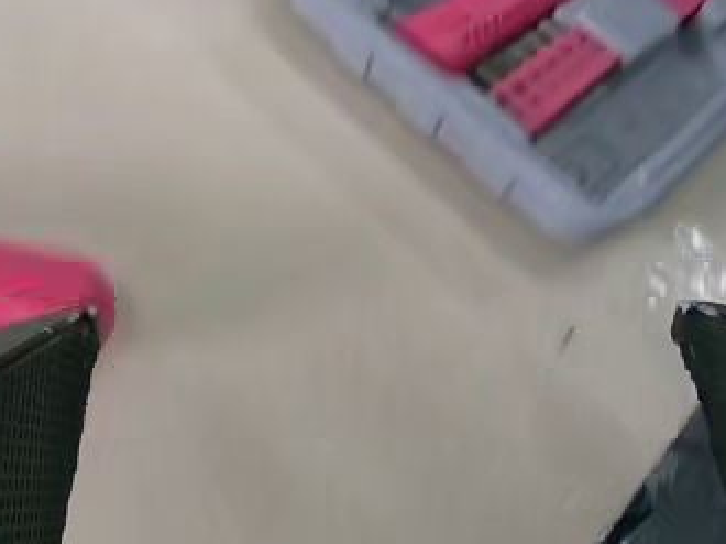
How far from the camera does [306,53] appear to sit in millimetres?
246

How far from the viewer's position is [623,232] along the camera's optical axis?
0.238m

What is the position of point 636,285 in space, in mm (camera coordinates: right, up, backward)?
(71, -4, -230)

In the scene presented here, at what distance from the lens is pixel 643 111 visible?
0.828 ft

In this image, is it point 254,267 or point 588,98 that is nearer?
point 254,267

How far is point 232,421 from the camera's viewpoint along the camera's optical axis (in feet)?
0.611

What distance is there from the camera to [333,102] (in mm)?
239

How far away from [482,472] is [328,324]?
4.8 cm

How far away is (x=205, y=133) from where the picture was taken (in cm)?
22.4

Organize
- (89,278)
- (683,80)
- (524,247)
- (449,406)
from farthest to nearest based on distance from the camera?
(683,80) → (524,247) → (449,406) → (89,278)

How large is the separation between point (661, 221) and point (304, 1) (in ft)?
0.380

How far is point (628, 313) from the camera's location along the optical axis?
22.4cm

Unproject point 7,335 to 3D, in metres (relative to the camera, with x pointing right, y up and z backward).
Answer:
(-0.035, -0.006, -0.084)

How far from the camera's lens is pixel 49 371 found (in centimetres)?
8.6

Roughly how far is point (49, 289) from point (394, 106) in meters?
0.113

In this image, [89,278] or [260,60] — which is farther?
[260,60]

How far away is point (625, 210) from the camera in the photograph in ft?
0.704

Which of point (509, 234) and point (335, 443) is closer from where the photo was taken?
point (335, 443)

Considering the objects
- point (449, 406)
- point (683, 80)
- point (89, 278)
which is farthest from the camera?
point (683, 80)

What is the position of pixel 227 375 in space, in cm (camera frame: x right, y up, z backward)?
(-3.0, -2.3, -19.1)

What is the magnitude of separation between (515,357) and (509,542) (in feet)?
0.145

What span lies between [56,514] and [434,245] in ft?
0.480

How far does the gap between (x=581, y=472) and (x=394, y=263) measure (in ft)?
0.215
